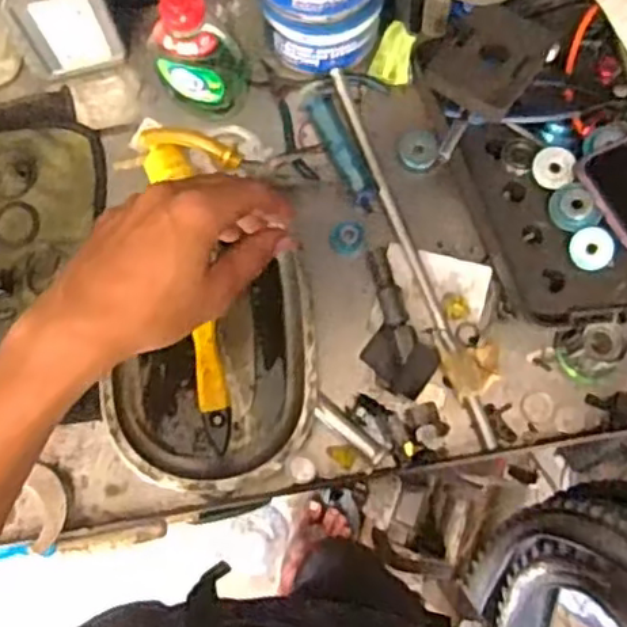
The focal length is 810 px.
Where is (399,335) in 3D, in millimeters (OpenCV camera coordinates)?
(64, 15, 608)

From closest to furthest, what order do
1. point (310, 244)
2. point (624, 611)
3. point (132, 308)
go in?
point (132, 308)
point (310, 244)
point (624, 611)

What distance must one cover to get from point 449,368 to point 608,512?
1.875 ft

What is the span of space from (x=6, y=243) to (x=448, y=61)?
1.227ft

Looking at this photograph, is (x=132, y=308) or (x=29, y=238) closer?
(x=132, y=308)

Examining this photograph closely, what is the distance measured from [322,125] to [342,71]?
50mm

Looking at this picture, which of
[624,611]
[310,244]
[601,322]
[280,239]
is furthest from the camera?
[624,611]

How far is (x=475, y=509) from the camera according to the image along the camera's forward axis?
4.467 ft

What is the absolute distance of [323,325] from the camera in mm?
633

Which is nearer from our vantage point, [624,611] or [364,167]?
[364,167]

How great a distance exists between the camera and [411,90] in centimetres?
65.1

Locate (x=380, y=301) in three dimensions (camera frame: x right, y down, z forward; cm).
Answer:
(5.1, -1.0, 62.3)

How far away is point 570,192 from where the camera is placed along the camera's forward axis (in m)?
0.576

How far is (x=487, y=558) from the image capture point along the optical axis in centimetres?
125.9

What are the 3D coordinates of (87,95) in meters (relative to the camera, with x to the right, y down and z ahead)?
(-0.192, -0.185, 0.660)

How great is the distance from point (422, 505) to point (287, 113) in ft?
2.642

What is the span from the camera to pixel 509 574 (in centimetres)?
121.8

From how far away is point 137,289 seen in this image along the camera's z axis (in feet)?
1.316

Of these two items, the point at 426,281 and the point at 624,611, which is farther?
the point at 624,611

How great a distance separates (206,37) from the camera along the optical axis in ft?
1.783

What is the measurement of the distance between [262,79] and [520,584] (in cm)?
84.7

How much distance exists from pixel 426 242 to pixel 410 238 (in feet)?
0.056

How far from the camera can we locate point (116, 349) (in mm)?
403
